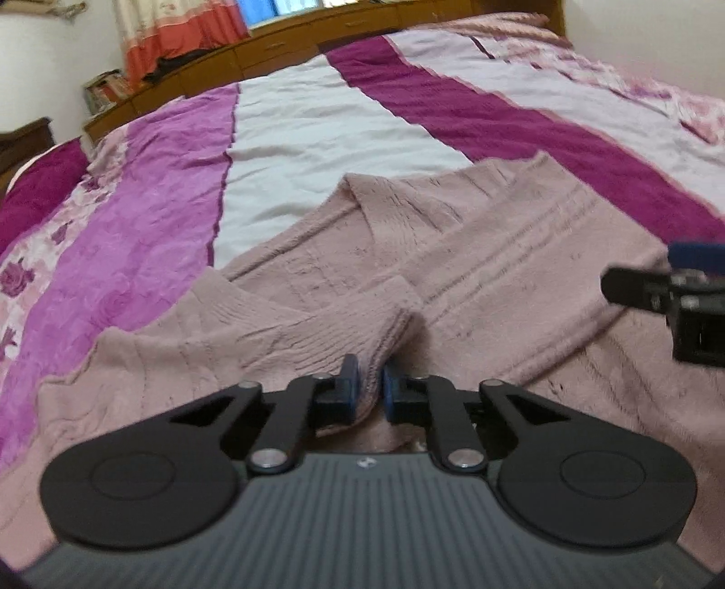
- point-to-point distance the spot at (578, 50)–the dusty-pink knitted sweater seen at (453, 254) (inches): 86.8
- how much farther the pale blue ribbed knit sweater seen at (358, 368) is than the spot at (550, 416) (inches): Pale blue ribbed knit sweater not visible
- pixel of the striped bedspread: (317, 127)
